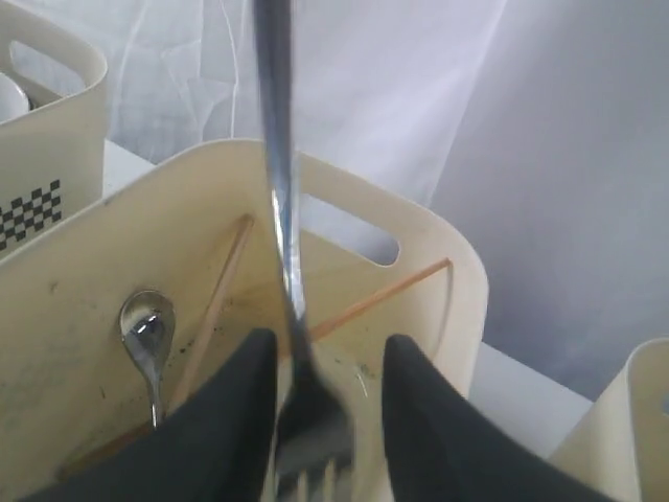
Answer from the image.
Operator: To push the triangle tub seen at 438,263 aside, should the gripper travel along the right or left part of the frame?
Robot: right
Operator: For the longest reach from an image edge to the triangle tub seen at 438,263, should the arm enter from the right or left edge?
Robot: left
